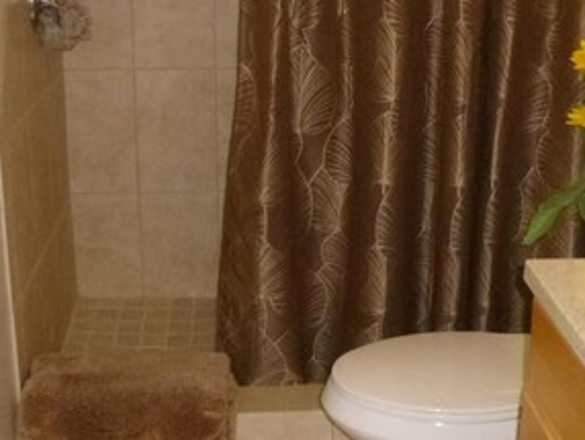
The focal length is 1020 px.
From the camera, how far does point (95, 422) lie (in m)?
2.29

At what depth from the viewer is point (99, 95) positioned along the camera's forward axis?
2.92 metres

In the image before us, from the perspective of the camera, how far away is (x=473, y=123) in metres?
2.37

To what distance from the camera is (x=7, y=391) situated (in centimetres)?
225

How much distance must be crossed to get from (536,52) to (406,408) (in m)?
0.91

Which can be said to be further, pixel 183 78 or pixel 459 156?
pixel 183 78

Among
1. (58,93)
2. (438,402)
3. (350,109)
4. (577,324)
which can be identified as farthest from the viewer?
(58,93)

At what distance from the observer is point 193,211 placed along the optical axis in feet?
10.1

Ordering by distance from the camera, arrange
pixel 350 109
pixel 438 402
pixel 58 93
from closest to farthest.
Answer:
pixel 438 402 → pixel 350 109 → pixel 58 93

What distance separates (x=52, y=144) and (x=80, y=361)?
0.65 metres

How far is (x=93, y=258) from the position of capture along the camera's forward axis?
3097 mm

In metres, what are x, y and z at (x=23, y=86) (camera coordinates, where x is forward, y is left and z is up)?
(2.34, 0.62, 0.31)

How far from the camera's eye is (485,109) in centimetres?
239

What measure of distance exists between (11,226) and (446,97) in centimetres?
101

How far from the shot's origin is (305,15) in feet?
7.44

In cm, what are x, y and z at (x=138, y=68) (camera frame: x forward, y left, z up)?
(290, 44, 43)

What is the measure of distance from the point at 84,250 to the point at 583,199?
1.60m

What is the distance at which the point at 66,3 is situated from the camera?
2577mm

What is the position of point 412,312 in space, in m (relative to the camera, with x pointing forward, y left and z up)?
(2.57, -0.30, -0.23)

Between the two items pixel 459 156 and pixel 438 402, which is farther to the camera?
pixel 459 156

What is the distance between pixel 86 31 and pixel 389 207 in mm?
970

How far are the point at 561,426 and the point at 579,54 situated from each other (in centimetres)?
96

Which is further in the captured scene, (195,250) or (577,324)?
(195,250)
